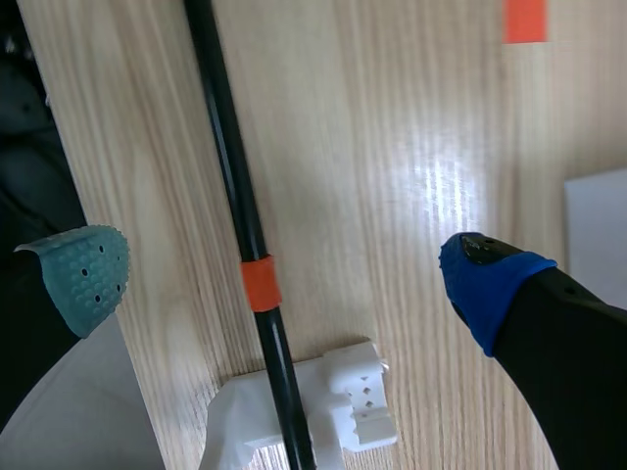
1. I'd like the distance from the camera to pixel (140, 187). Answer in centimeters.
Looks like 16.5 cm.
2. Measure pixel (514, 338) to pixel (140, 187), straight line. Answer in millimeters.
~151 mm
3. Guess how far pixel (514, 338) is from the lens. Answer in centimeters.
It's about 8.7 cm away.
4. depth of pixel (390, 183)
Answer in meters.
Roughly 0.178 m from the viewpoint.
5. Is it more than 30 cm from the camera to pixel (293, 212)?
No.
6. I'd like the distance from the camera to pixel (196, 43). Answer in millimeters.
Estimated at 152 mm.
